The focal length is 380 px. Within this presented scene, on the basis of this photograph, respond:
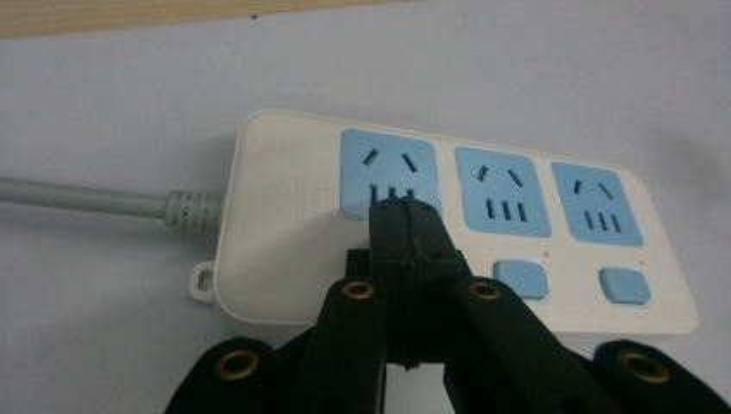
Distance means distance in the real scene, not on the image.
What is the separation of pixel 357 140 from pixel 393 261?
61 mm

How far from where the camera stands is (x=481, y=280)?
0.250 feet

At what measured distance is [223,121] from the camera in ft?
0.502

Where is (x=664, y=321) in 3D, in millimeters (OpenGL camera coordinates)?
(103, -39, -128)

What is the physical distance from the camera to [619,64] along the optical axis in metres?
0.254

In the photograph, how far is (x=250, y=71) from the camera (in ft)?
0.551

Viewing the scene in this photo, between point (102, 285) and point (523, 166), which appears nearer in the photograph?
point (102, 285)

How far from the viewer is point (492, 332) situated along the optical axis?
0.061 metres

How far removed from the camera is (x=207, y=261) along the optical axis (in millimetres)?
120

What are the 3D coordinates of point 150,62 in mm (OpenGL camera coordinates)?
(-90, 61, -156)

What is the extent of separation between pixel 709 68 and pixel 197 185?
0.370 metres

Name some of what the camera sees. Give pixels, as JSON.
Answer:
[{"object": "power strip", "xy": [449, 233]}]

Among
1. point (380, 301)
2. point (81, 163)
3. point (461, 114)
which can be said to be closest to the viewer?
point (380, 301)

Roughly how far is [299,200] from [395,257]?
0.045 m

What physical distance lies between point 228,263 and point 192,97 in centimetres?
8.9

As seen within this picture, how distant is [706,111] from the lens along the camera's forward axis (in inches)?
10.07

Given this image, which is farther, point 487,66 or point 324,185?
point 487,66

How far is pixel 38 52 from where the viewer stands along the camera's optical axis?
14.5 cm
